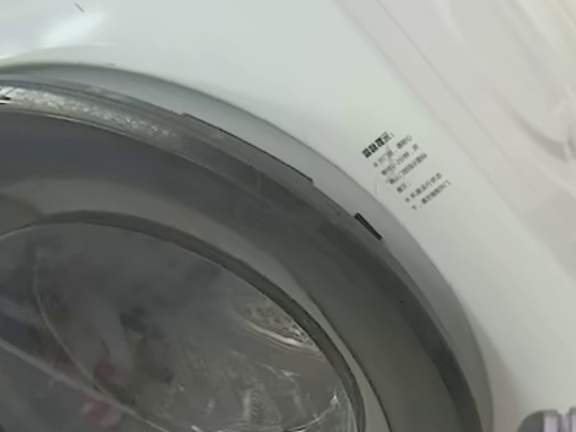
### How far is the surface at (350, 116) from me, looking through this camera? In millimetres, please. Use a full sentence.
In camera coordinates, the surface at (350, 116) has a depth of 419 millimetres.

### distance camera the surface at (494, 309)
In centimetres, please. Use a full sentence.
The z-distance from the camera to the surface at (494, 309) is 43.9 centimetres.

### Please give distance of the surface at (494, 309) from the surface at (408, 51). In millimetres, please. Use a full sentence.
As the crow flies, the surface at (494, 309) to the surface at (408, 51) is 162 millimetres.

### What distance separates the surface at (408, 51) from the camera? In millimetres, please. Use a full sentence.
The camera sees the surface at (408, 51) at a depth of 424 millimetres.

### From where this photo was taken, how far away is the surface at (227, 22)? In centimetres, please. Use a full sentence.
The camera is separated from the surface at (227, 22) by 42.0 centimetres.

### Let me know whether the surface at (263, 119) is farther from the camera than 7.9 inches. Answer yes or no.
Yes.

